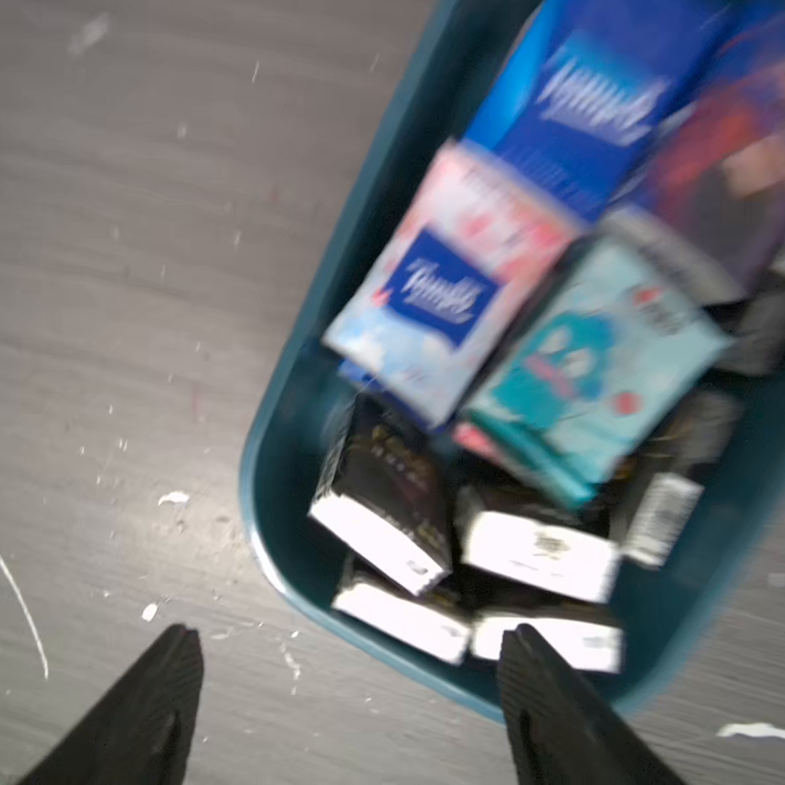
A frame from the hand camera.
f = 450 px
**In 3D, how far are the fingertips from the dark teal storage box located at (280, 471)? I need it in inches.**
3.3 in

